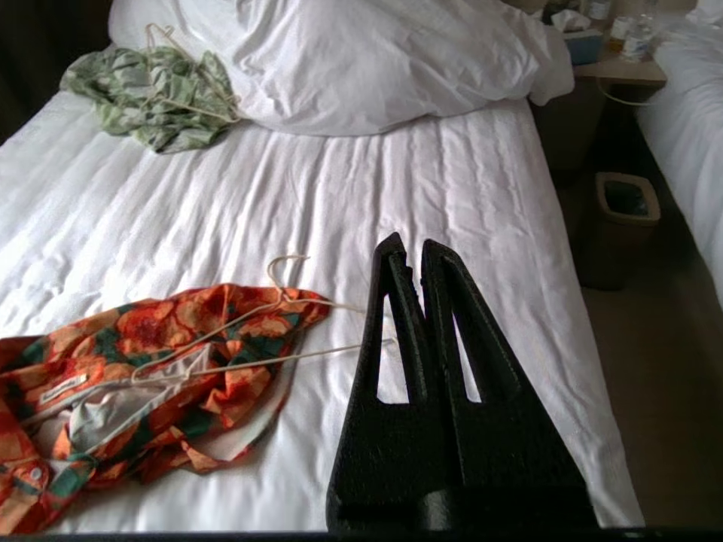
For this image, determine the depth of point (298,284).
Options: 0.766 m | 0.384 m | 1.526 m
0.766 m
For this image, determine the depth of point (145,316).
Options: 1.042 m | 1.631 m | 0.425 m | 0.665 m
0.665 m
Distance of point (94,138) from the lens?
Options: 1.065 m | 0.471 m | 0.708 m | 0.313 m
1.065 m
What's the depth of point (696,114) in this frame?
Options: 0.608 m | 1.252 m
1.252 m
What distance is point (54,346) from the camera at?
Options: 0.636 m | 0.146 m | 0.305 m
0.636 m
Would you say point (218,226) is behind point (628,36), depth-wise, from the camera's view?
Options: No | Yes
No
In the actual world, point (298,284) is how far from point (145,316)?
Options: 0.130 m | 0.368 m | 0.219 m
0.219 m
